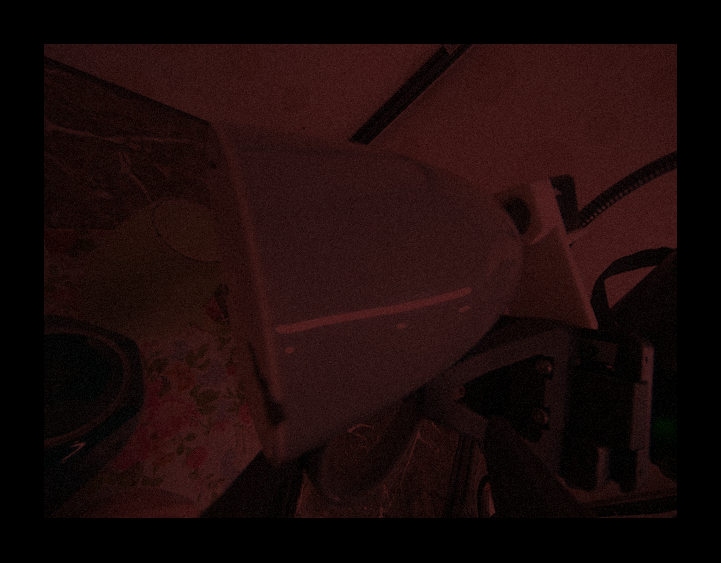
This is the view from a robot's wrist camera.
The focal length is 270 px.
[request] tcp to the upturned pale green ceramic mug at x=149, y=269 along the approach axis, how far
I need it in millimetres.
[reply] About 110mm.
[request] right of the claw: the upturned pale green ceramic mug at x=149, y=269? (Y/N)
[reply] N.
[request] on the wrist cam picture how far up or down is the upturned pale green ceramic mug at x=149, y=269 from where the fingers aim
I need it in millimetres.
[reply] 11mm up.
